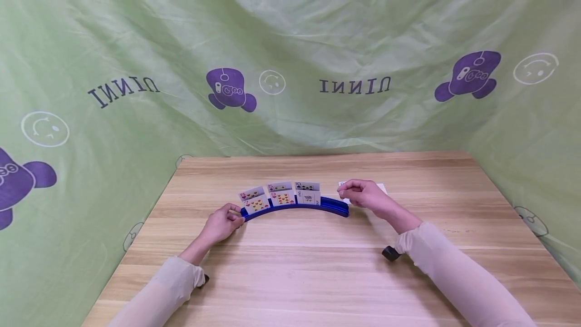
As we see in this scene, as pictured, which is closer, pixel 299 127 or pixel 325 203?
pixel 325 203

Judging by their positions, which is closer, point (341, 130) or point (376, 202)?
point (376, 202)

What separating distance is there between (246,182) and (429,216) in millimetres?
535

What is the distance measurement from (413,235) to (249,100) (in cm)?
52.6

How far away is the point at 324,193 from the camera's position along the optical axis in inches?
24.04

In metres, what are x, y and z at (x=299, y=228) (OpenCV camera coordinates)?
(0.022, 0.191, 0.561)

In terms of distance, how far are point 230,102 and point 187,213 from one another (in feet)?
1.254

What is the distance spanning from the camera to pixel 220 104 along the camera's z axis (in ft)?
1.996

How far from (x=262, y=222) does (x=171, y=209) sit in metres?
0.294

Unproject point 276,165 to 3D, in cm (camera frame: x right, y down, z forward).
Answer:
(-5.3, 0.6, 74.7)

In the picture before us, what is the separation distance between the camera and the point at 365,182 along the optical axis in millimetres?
497

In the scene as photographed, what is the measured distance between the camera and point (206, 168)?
760 mm

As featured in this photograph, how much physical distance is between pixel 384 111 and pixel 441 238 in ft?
1.269

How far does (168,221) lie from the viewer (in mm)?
614

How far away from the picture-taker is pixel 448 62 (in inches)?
19.91

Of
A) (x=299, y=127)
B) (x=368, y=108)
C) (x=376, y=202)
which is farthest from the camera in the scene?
(x=299, y=127)

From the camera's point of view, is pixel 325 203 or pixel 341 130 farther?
pixel 341 130

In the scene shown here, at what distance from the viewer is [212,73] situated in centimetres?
53.5

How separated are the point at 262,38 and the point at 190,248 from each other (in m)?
0.533

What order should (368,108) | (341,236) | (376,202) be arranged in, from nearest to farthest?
(376,202) < (341,236) < (368,108)

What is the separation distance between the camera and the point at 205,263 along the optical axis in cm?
51.9

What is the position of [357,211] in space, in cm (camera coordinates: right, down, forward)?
(18.5, 14.6, 58.7)

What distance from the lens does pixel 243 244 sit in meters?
0.546
